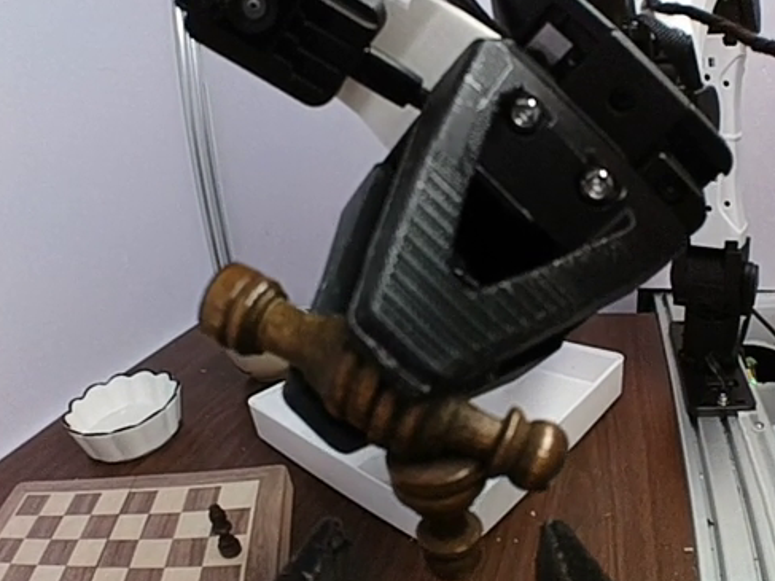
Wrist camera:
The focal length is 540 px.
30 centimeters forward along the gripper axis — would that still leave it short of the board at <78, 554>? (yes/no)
No
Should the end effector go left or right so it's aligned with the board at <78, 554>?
Left.
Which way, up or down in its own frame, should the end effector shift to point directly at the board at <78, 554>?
Down.
